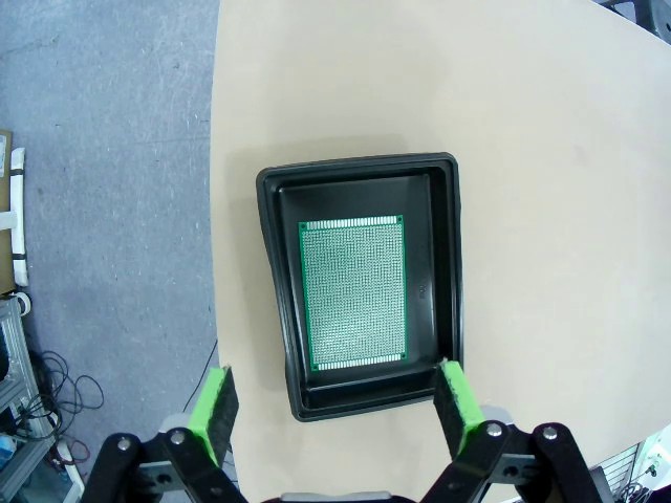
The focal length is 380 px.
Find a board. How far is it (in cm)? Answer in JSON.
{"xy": [352, 293], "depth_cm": 28.7}
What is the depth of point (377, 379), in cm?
30.0
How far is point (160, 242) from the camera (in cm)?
107.8
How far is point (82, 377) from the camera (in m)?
1.110
